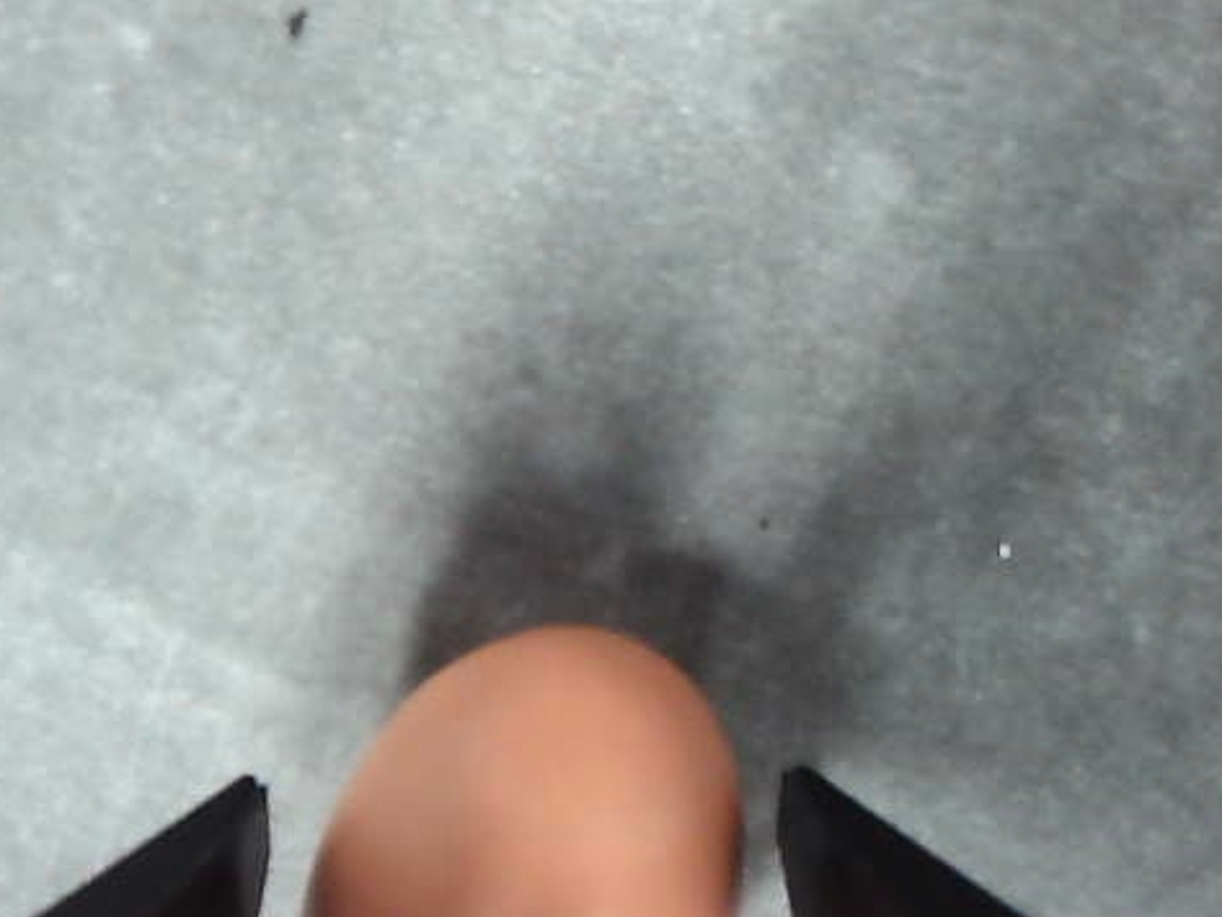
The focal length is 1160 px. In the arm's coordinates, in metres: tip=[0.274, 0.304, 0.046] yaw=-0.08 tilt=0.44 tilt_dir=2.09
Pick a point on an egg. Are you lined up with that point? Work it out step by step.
Egg: pixel (523, 882)
Spot straight below the gripper: (531, 810)
Gap right in the picture ≈ 0.003 m
Gap up in the picture ≈ -0.002 m
Picture right, in the arm's axes = (cos(yaw), sin(yaw)) = (cos(-0.08), sin(-0.08)) = (0.997, -0.080)
Picture up, in the arm's axes = (-sin(yaw), cos(yaw)) = (0.080, 0.997)
Move = gap right × picture right + gap up × picture up = 0.003 × (0.997, -0.080) + (-0.002) × (0.080, 0.997) = (0.003, -0.002) m
Target = tip + move = (0.274, 0.304) + (0.003, -0.002) = (0.277, 0.302) m
Distance to move = √(0.003² + (-0.002)²) = 0.004 m
Lined up (within 0.02 m)? 0.004 < 0.02, so yes
